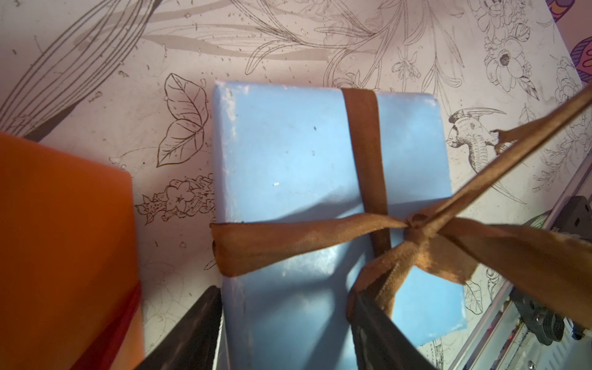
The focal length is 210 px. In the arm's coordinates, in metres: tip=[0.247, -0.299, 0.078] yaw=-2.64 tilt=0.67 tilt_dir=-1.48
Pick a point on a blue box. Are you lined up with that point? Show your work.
Blue box: at (281, 154)
Spot straight below the gripper: (287, 298)
Gap right in the image: about -0.006 m
Gap up in the image: about 0.060 m
Image right, in the arm's axes = (cos(yaw), sin(yaw)) = (cos(-2.64), sin(-2.64)) = (-0.877, -0.481)
Image up, in the arm's axes = (-sin(yaw), cos(yaw)) = (0.481, -0.877)
Move = gap right * image right + gap up * image up = -0.006 * (-0.877, -0.481) + 0.060 * (0.481, -0.877) = (0.034, -0.050) m
Goal = tip + move = (0.247, -0.299) + (0.034, -0.050) = (0.281, -0.349) m
Distance to move = sqrt(0.034^2 + (-0.050)^2) = 0.060 m
Lined up (within 0.02 m)? 0.060 >= 0.02, so no
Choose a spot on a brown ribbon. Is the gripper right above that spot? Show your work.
Brown ribbon: at (361, 128)
Spot straight below the gripper: (287, 298)
Gap right in the image: about 0.036 m
Gap up in the image: about 0.076 m
Image right, in the arm's axes = (cos(yaw), sin(yaw)) = (cos(-2.64), sin(-2.64)) = (-0.877, -0.481)
Image up, in the arm's axes = (-sin(yaw), cos(yaw)) = (0.481, -0.877)
Move = gap right * image right + gap up * image up = 0.036 * (-0.877, -0.481) + 0.076 * (0.481, -0.877) = (0.005, -0.084) m
Goal = tip + move = (0.247, -0.299) + (0.005, -0.084) = (0.252, -0.383) m
Distance to move = sqrt(0.005^2 + (-0.084)^2) = 0.084 m
Lined up (within 0.02 m)? 0.084 >= 0.02, so no
